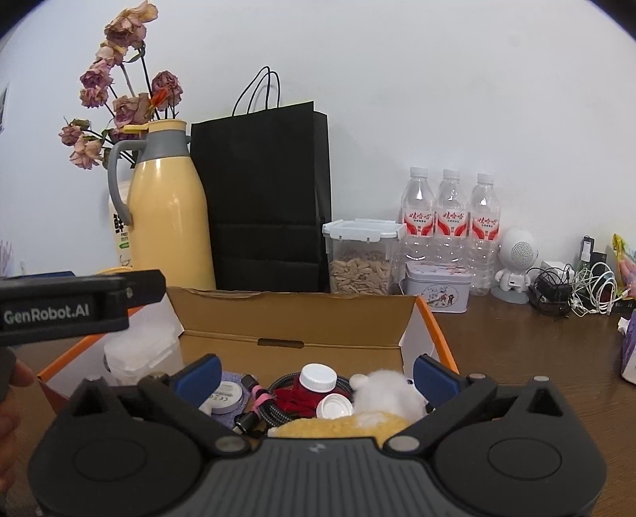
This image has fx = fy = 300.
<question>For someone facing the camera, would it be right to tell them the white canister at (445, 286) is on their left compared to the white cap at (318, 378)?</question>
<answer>yes</answer>
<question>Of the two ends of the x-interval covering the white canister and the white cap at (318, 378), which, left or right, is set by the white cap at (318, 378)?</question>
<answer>left</answer>
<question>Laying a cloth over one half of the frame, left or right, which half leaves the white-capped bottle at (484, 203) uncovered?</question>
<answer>left</answer>
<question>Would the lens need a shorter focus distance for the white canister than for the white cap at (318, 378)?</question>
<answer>no</answer>
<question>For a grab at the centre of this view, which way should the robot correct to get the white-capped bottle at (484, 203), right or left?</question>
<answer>right</answer>
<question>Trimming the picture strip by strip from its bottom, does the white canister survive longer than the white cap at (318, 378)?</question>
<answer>yes</answer>
